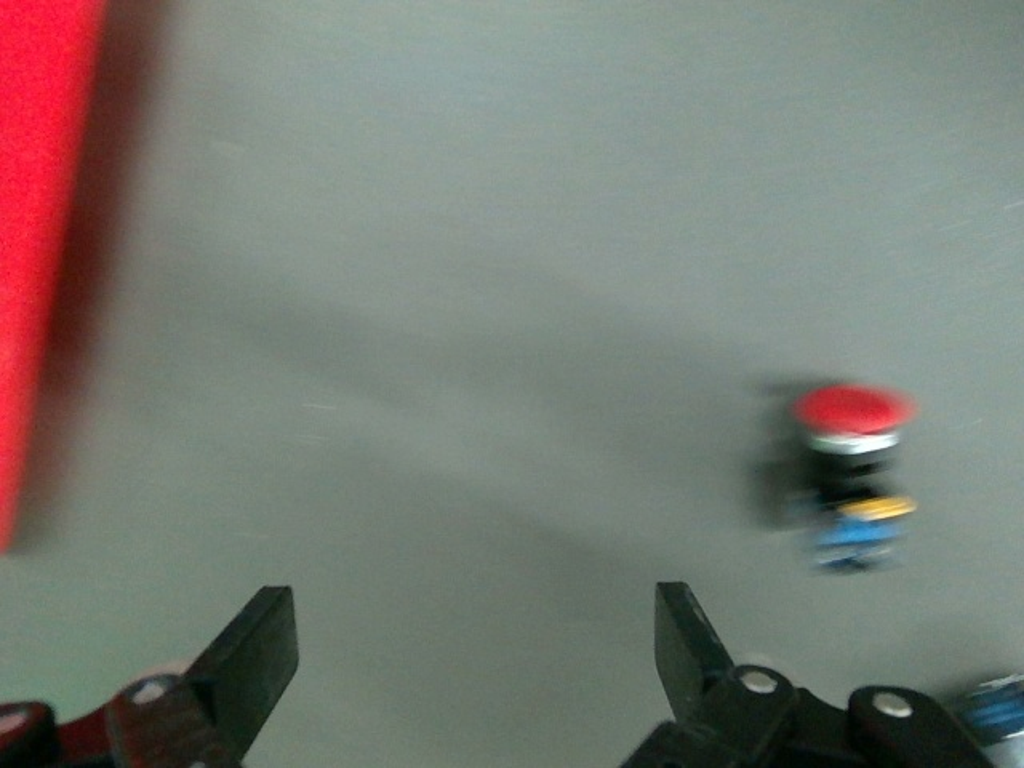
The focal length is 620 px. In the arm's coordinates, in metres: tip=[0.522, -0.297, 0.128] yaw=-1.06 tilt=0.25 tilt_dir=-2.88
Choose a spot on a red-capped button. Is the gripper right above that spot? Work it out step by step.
Red-capped button: pixel (848, 408)
Going straight down, the gripper lands at: (512, 429)
Error right in the picture ≈ 0.144 m
Error up in the picture ≈ 0.017 m
Picture right, in the arm's axes = (cos(yaw), sin(yaw)) = (cos(-1.06), sin(-1.06)) = (0.489, -0.872)
Picture up, in the arm's axes = (-sin(yaw), cos(yaw)) = (0.872, 0.489)
Move = error right × picture right + error up × picture up = 0.144 × (0.489, -0.872) + 0.017 × (0.872, 0.489) = (0.085, -0.117) m
New position = tip + move = (0.522, -0.297) + (0.085, -0.117) = (0.607, -0.414) m
Distance to move = √(0.085² + (-0.117)²) = 0.145 m
Lined up (within 0.02 m)? 0.145 ≥ 0.02, so no
